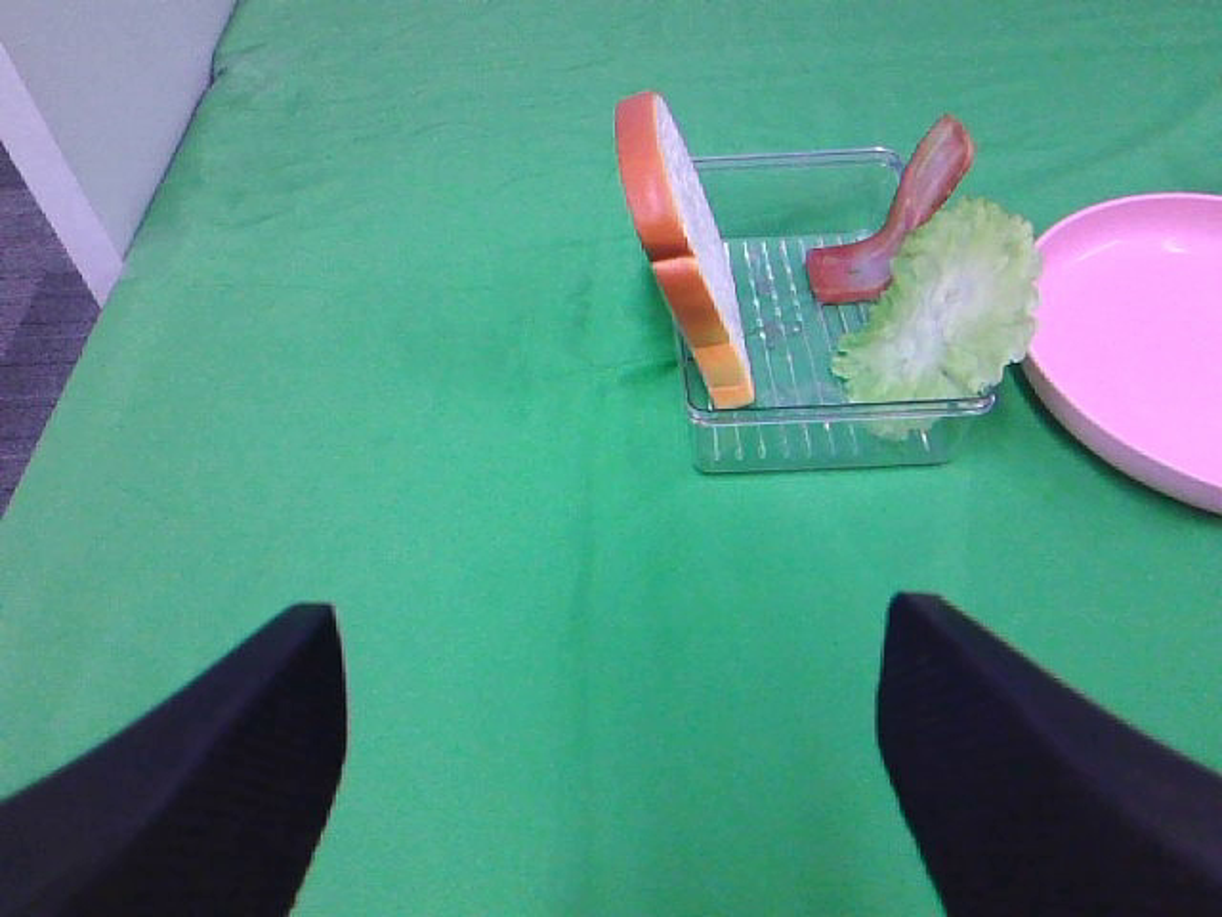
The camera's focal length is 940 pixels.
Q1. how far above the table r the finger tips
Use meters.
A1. 0.244 metres

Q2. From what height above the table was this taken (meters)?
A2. 0.356 metres

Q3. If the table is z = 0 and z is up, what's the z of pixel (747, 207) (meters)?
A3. 0.019 metres

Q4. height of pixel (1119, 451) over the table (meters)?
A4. 0.020 metres

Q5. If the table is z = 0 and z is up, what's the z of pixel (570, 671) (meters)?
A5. 0.000 metres

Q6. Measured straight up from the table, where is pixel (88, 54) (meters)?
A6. 0.089 metres

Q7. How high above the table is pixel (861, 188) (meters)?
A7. 0.028 metres

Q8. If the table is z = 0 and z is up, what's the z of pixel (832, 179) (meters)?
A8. 0.035 metres

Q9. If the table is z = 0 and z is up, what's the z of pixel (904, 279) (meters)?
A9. 0.042 metres

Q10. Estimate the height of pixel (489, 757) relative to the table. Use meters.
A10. 0.000 metres

